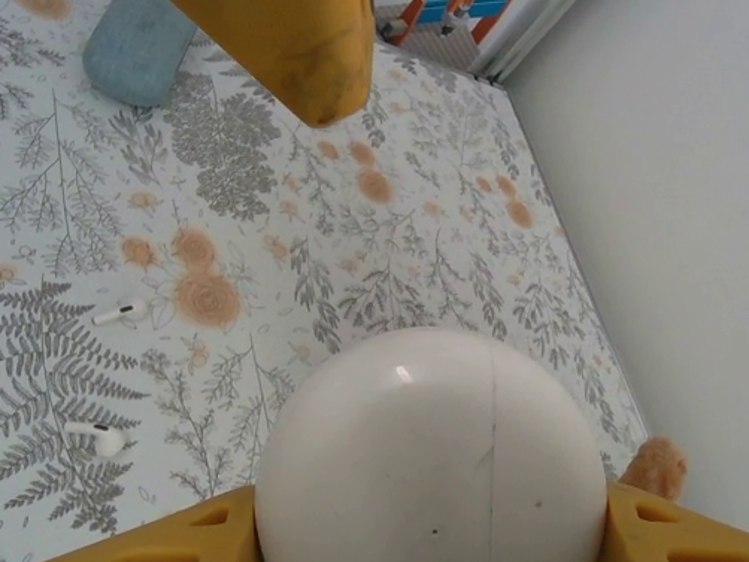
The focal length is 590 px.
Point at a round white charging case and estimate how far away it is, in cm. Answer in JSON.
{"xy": [431, 509], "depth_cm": 7.4}
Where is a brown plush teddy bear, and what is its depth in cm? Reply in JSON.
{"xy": [657, 470], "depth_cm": 41.8}
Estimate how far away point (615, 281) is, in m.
0.748
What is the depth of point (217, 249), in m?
0.442
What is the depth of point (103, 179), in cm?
41.6
